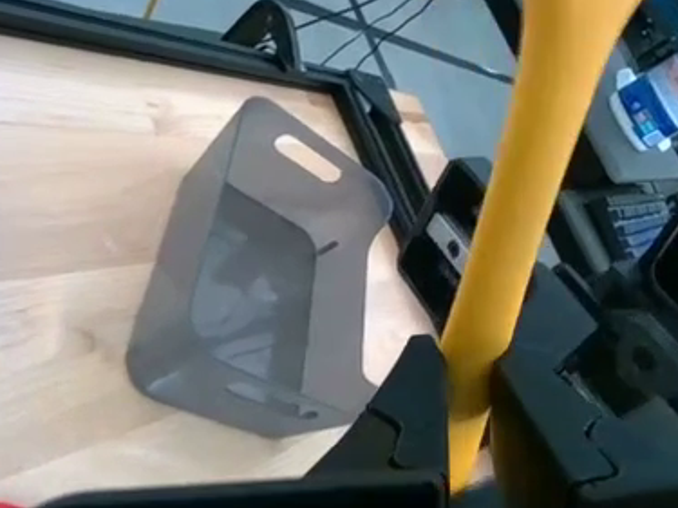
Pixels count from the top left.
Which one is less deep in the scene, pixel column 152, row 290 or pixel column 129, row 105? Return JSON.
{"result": "pixel column 152, row 290"}
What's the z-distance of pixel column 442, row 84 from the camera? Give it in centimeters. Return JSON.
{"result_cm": 311.7}
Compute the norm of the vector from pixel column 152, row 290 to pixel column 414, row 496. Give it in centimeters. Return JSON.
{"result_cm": 33.8}
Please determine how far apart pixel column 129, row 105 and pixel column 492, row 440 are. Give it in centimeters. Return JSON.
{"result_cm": 39.8}
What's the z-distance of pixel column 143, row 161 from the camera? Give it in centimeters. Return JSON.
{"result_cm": 41.1}
